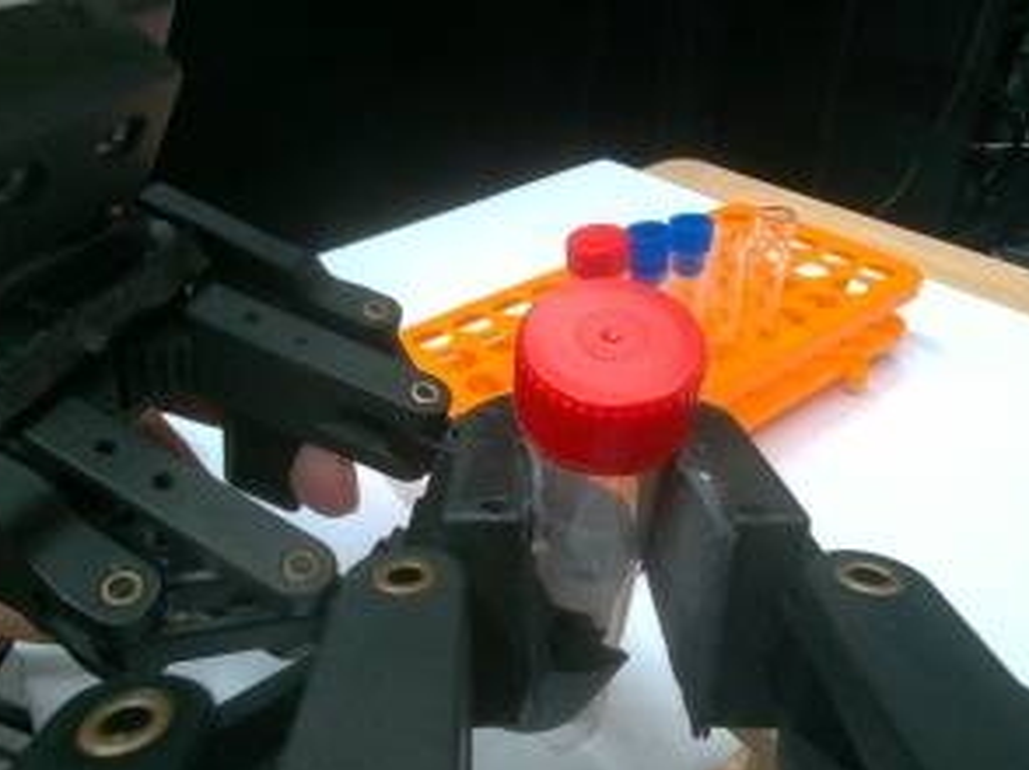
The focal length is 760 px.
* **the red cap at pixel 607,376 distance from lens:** 7 cm.
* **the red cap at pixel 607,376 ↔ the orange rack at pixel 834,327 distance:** 31 cm.
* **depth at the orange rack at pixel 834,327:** 34 cm.
